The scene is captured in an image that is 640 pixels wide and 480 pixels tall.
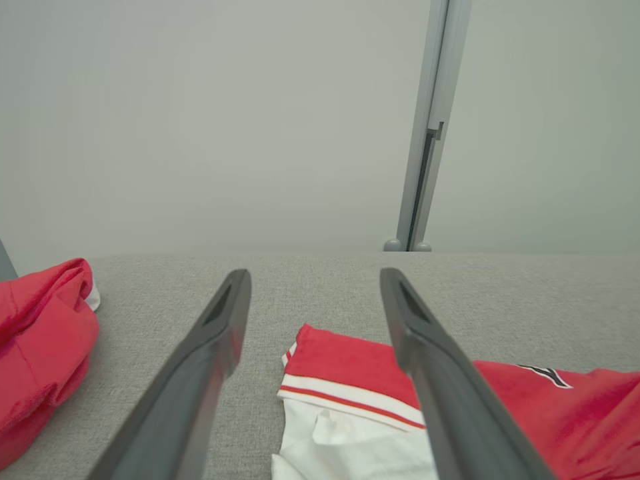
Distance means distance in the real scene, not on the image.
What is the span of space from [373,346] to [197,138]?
587 mm

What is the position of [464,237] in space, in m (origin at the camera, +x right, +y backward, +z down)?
(0.336, -0.759, -0.005)

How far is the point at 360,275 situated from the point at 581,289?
0.252 m

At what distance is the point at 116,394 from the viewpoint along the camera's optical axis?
0.226 meters

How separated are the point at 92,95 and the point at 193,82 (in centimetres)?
20.2

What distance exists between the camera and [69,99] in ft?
2.080

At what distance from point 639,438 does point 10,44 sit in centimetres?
98.4

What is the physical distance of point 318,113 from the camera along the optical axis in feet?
2.137

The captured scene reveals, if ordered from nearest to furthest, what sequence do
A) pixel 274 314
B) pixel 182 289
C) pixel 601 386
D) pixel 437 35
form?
pixel 601 386, pixel 274 314, pixel 182 289, pixel 437 35

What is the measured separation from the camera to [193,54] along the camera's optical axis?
1.984 ft

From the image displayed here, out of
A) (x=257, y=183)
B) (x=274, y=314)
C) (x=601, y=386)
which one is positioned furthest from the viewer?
(x=257, y=183)

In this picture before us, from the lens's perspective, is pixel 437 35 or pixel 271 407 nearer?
pixel 271 407

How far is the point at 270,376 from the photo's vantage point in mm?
241

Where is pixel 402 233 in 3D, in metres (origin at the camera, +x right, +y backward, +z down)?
(0.192, -0.769, -0.016)

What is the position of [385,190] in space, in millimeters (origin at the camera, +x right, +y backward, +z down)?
(142, -722, -109)

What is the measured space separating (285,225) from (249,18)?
0.398 m

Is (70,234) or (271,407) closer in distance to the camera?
(271,407)

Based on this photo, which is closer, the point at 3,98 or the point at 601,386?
the point at 601,386

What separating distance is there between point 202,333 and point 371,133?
0.650 m

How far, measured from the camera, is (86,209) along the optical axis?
736 millimetres

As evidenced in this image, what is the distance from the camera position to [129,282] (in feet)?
1.208

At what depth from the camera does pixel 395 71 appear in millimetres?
618

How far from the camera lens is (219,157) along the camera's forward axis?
68.8 centimetres
